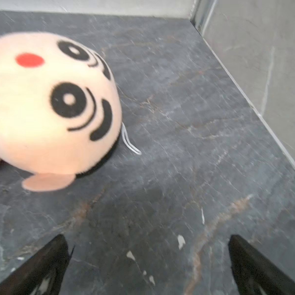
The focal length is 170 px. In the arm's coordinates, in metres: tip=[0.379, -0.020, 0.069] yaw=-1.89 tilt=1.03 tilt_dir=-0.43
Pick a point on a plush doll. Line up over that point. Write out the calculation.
Plush doll: pixel (26, 102)
Going straight down, the gripper lands at: (140, 247)
Error right in the picture: about -0.080 m
Error up in the picture: about 0.064 m
Picture right, in the arm's axes = (cos(yaw), sin(yaw)) = (cos(-1.89), sin(-1.89)) = (-0.314, -0.949)
Picture up, in the arm's axes = (-sin(yaw), cos(yaw)) = (0.949, -0.314)
Move = error right * picture right + error up * picture up = -0.080 * (-0.314, -0.949) + 0.064 * (0.949, -0.314) = (0.086, 0.056) m
New position = tip + move = (0.379, -0.020) + (0.086, 0.056) = (0.465, 0.036) m
Length of the move = sqrt(0.086^2 + 0.056^2) = 0.103 m
Lined up to begin with (within 0.02 m)? 0.103 >= 0.02, so no
